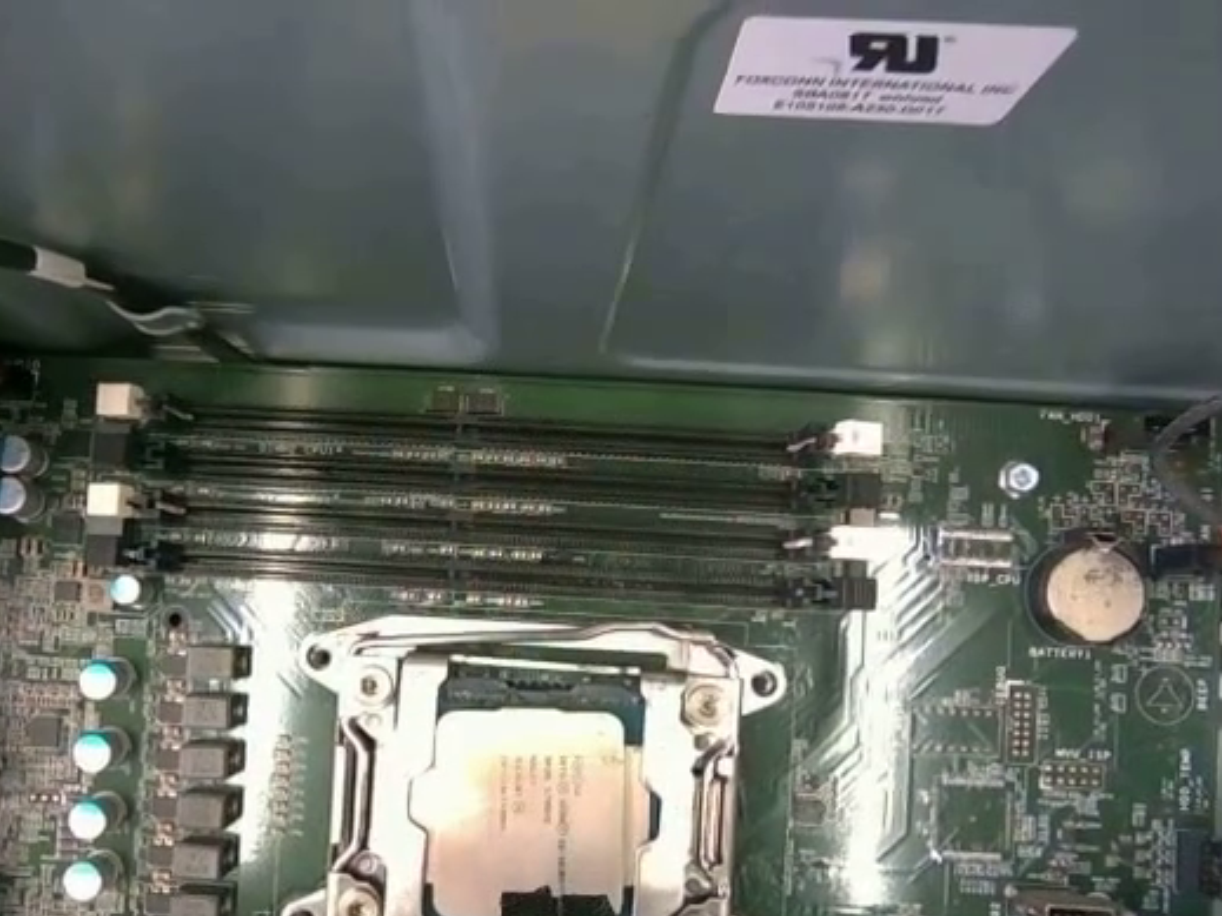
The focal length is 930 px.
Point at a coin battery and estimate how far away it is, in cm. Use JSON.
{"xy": [1091, 587], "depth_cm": 19.3}
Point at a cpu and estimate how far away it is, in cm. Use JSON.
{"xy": [530, 813], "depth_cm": 19.1}
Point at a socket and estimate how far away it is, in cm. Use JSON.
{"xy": [366, 733], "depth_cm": 19.9}
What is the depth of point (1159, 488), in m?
0.199
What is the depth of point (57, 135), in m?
0.119
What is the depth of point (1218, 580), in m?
0.198
